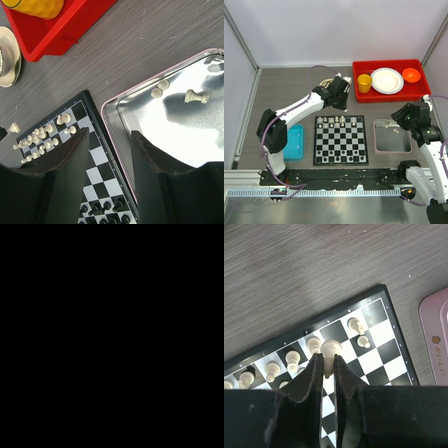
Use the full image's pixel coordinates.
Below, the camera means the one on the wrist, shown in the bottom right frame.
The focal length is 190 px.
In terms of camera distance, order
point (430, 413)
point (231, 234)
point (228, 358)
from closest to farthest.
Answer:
point (430, 413), point (231, 234), point (228, 358)

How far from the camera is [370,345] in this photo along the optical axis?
27.1 cm

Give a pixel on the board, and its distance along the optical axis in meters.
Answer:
[382,329], 0.270 meters

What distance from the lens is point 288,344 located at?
24.5 centimetres

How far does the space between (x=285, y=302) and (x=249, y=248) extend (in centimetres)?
7.5

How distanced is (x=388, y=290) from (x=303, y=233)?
0.140 m

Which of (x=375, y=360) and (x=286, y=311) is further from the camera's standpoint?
(x=375, y=360)

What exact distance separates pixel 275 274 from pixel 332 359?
0.492 ft

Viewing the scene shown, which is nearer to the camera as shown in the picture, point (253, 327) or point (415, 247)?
point (253, 327)

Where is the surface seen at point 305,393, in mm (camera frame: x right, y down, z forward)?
(-12, 22, 72)

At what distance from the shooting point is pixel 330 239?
0.788 feet

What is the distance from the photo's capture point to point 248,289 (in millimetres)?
233

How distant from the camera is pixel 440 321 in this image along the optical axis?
25.4 centimetres

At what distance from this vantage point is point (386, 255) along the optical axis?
261 mm

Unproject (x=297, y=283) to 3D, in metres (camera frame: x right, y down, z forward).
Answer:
(-0.050, -0.068, 0.245)

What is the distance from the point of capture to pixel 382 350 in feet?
0.912

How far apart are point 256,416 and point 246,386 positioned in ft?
0.732

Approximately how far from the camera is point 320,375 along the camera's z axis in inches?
4.25
